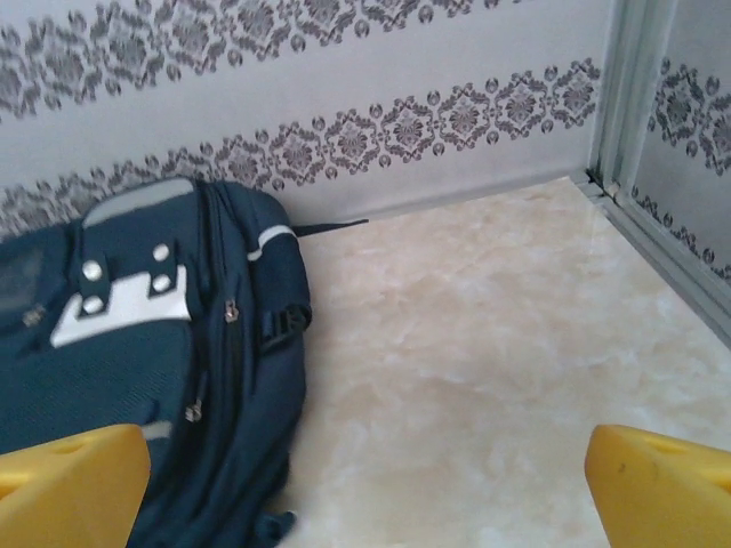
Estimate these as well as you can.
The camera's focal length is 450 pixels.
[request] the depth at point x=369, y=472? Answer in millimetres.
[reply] 279 mm
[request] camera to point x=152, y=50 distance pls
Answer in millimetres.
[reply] 396 mm
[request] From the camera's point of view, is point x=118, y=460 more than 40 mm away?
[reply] yes
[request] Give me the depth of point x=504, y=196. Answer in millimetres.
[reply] 471 mm
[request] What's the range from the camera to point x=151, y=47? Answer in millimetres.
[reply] 394 mm
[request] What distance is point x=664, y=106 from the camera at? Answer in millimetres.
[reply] 422 mm
